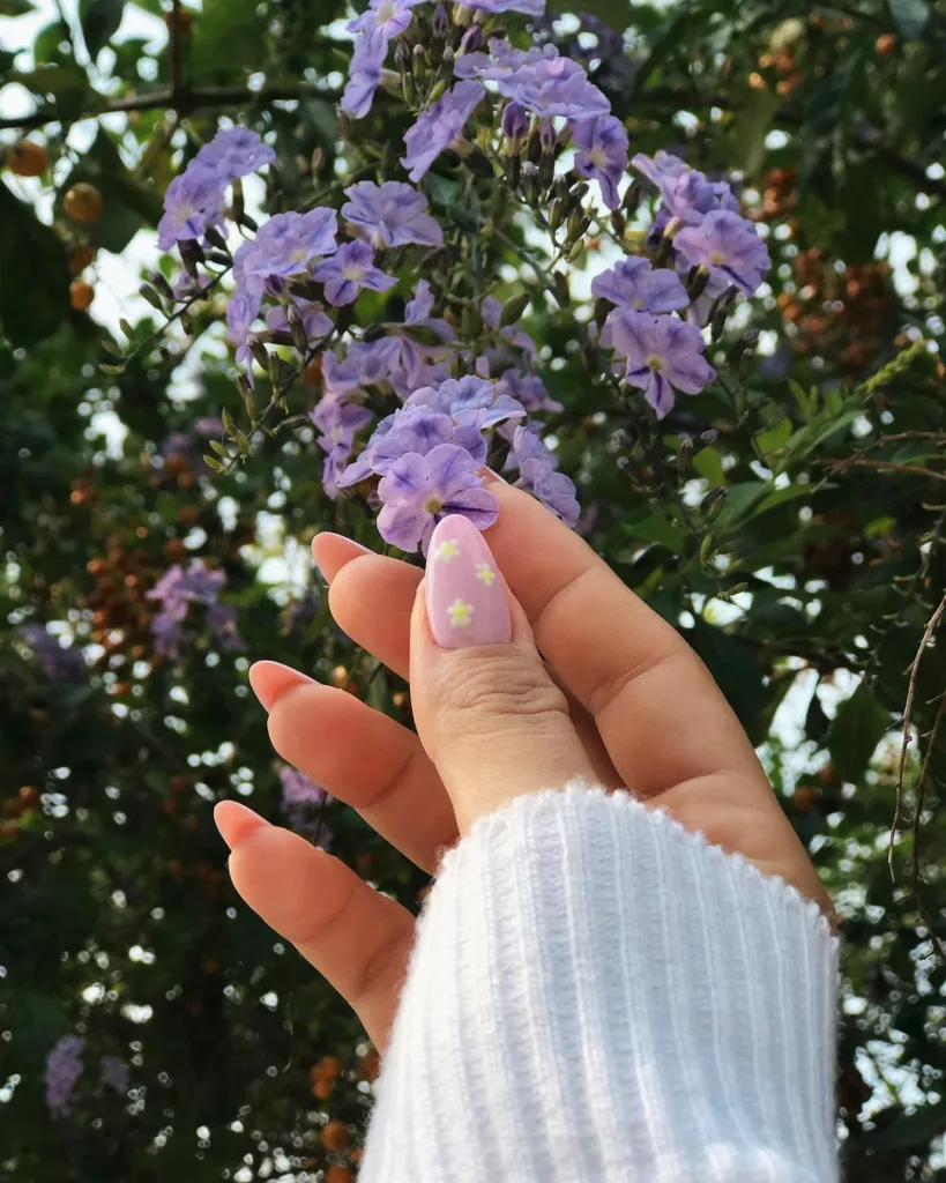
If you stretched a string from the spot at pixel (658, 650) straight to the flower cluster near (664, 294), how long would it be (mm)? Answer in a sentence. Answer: Taking depth into account, the spot at pixel (658, 650) and the flower cluster near (664, 294) are 66 millimeters apart.
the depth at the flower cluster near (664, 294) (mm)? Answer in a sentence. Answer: The estimated depth of the flower cluster near (664, 294) from the camera is 289 millimeters.
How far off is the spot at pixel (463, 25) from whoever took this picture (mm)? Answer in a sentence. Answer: The estimated depth of the spot at pixel (463, 25) from the camera is 288 millimeters.
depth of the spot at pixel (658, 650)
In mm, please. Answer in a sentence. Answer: Looking through the camera, the spot at pixel (658, 650) is about 261 millimeters away.
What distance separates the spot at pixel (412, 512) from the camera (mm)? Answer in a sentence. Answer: Along the camera's viewing axis, the spot at pixel (412, 512) is 257 millimeters out.
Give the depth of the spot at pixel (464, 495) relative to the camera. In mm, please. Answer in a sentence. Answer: The camera sees the spot at pixel (464, 495) at a depth of 256 millimeters.
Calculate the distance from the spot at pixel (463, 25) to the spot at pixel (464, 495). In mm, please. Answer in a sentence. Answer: distance from the spot at pixel (463, 25) to the spot at pixel (464, 495) is roughly 88 millimeters
